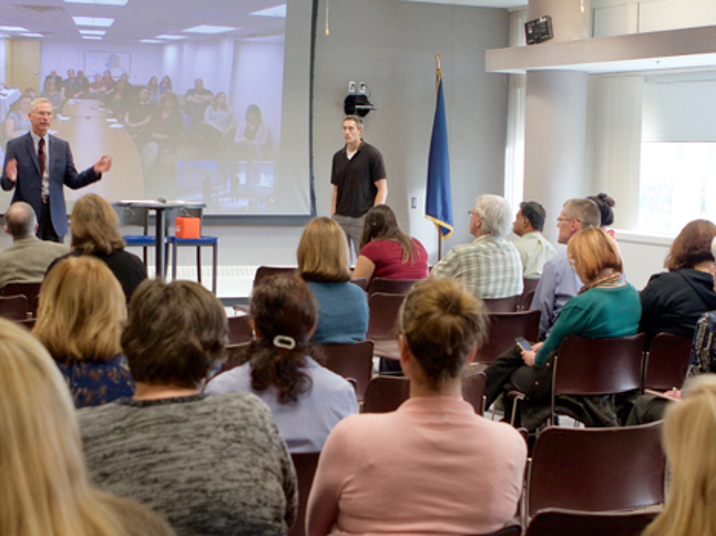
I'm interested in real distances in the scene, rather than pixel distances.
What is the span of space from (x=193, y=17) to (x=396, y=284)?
213 inches

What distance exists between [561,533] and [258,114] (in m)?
8.70

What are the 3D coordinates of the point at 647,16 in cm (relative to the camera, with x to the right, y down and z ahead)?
(297, -258, 982)

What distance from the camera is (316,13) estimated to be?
33.6ft

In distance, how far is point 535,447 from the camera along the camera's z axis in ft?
8.56

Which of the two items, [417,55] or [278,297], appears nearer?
[278,297]

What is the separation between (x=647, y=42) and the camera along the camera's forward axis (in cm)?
852

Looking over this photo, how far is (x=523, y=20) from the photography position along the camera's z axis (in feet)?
36.6

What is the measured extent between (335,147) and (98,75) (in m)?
2.65

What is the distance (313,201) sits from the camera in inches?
414

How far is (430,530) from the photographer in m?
1.97

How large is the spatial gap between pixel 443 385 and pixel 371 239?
373 cm

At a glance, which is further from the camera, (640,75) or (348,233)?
(640,75)

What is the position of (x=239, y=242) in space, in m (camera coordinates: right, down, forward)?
(-1.29, -0.28, 10.42)

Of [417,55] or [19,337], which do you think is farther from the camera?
[417,55]

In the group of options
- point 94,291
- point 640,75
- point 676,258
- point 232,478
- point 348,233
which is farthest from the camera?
point 640,75

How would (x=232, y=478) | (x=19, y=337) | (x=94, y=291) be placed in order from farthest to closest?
(x=94, y=291) → (x=232, y=478) → (x=19, y=337)

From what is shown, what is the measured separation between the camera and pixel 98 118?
9563 mm

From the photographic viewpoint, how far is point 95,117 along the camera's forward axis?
376 inches

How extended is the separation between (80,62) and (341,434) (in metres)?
8.20

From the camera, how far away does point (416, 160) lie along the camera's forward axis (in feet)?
36.7

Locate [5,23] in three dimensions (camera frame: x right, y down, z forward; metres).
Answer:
(-3.36, -2.33, 9.08)

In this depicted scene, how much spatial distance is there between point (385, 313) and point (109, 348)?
2514 mm
